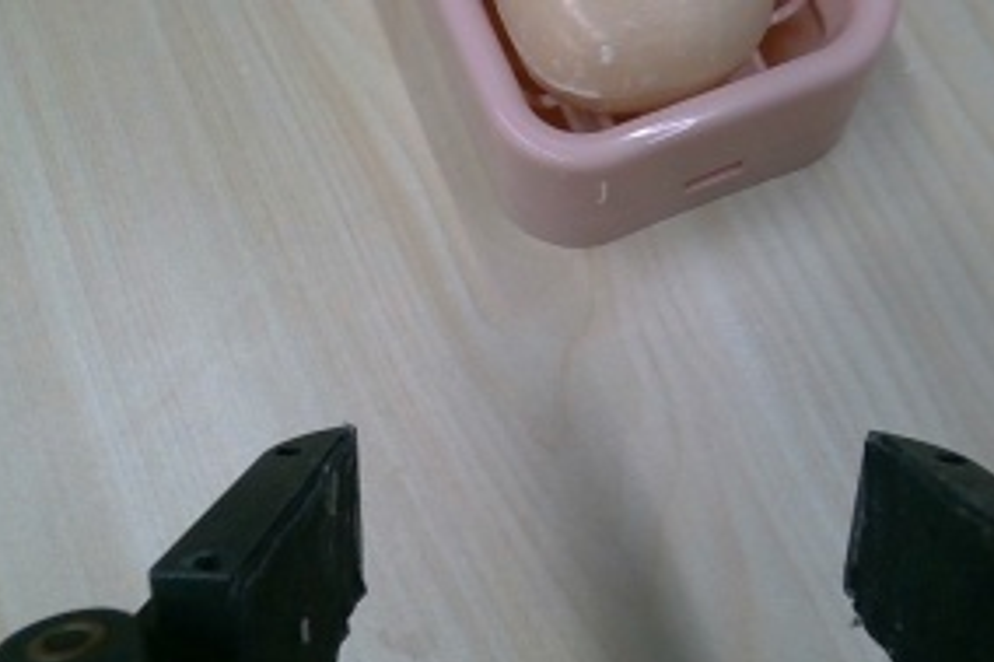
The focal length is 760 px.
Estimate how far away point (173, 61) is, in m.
0.189
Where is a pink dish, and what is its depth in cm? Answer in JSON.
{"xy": [596, 173], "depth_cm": 14.5}
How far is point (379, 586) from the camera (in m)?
0.164
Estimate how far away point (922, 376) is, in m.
0.166
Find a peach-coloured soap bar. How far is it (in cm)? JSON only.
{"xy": [621, 57], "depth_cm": 14.1}
